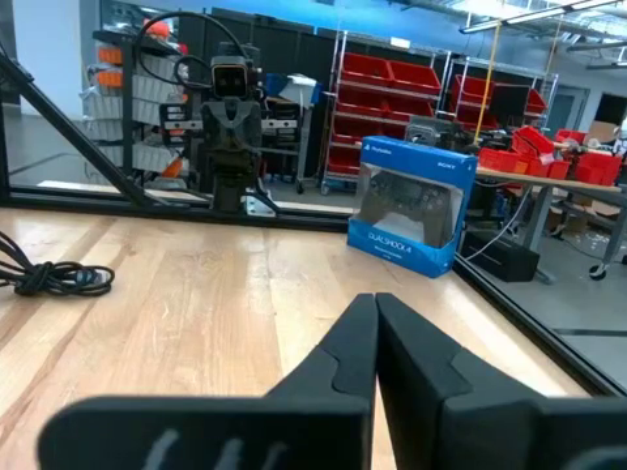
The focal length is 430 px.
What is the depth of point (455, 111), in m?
3.810
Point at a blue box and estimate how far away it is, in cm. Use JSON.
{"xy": [417, 176], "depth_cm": 60.1}
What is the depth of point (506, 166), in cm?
245.4
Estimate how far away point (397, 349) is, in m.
0.079
